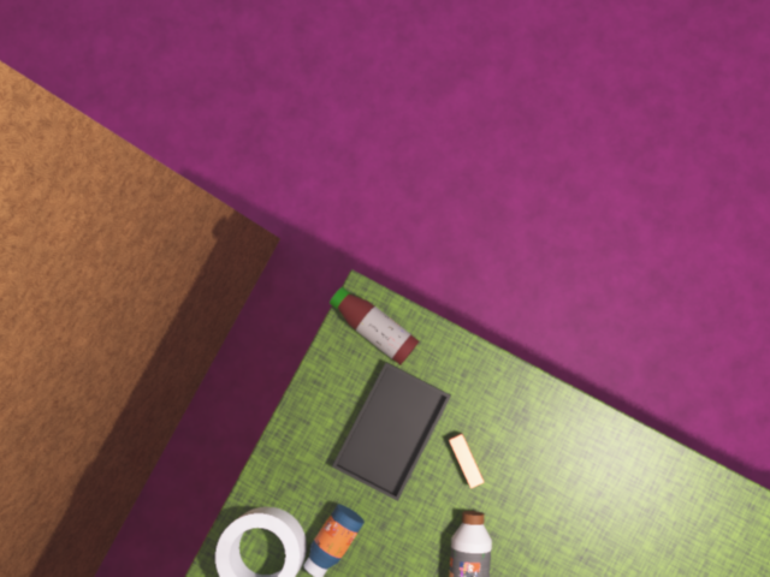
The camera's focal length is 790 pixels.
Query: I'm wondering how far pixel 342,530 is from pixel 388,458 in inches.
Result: 4 inches
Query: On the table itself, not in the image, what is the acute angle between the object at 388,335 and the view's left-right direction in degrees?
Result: 38°
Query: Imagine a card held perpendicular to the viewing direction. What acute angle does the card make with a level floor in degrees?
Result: 7°
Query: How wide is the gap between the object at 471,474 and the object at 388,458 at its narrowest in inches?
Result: 1 inch
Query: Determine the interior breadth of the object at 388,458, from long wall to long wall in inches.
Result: 4 inches
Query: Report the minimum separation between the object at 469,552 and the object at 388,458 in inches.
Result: 3 inches
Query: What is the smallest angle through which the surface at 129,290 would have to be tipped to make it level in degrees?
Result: 90°
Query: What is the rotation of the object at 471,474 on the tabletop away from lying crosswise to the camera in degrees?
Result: 66°
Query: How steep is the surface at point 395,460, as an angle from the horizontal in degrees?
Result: 0°
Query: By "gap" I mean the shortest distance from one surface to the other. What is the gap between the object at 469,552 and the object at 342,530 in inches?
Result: 5 inches
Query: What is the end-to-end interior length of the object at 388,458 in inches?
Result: 6 inches
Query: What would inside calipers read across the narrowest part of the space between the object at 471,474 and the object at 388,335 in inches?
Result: 5 inches
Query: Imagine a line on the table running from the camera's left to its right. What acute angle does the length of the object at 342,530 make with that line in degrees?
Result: 56°
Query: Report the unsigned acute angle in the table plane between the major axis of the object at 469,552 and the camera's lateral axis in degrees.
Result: 86°
